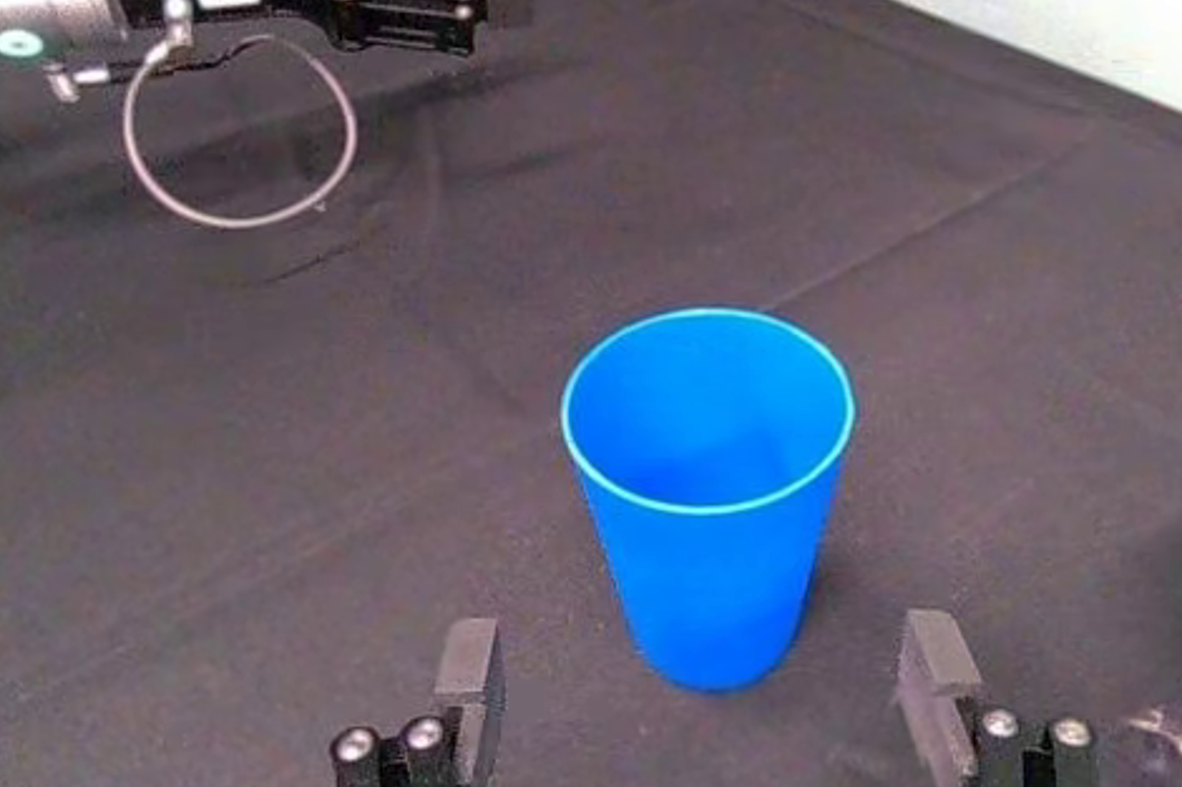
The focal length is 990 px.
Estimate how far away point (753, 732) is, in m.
0.24
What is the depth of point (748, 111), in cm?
49.2
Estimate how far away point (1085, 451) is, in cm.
30.7
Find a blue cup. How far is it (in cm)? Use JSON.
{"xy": [710, 416], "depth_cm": 25.7}
